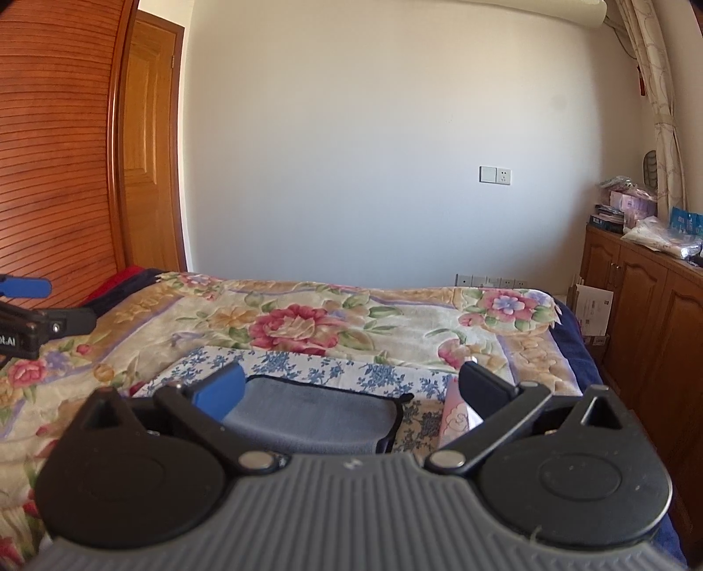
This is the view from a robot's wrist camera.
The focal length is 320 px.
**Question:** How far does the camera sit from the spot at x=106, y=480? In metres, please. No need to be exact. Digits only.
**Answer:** 0.04

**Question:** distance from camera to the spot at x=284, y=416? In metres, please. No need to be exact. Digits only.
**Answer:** 0.49

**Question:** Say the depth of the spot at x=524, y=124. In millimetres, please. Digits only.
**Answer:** 1372

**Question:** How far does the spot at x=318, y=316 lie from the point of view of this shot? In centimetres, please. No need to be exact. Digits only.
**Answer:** 92

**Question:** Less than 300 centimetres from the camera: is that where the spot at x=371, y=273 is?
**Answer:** Yes

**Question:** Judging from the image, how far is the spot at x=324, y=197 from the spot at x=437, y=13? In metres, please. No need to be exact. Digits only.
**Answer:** 1.26

